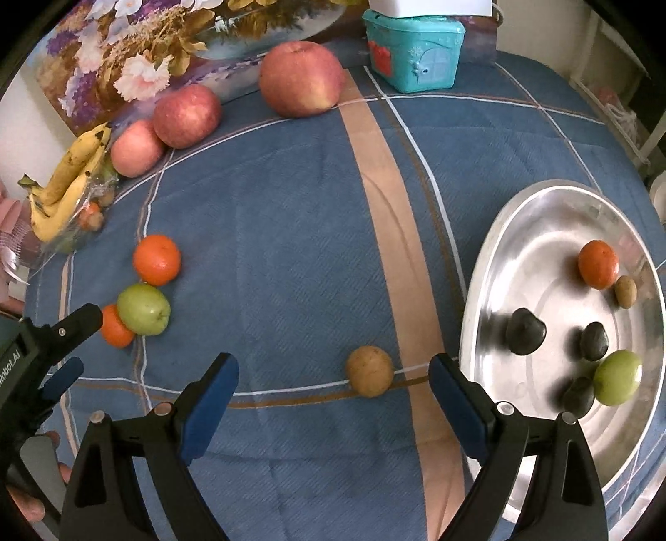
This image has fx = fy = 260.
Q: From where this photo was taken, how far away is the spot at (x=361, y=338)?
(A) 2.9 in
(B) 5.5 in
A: (B)
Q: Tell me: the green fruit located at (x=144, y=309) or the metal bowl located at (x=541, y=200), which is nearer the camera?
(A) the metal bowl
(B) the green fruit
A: (A)
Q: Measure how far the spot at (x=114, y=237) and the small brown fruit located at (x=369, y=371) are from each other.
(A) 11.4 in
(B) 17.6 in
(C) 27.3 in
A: (A)
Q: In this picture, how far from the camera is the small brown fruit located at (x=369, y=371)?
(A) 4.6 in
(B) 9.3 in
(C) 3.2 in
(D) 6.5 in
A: (A)
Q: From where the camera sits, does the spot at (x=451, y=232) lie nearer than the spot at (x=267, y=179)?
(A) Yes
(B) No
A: (A)
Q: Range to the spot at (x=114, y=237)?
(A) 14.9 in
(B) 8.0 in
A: (B)
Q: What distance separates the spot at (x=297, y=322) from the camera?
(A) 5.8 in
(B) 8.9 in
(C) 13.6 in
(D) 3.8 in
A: (A)
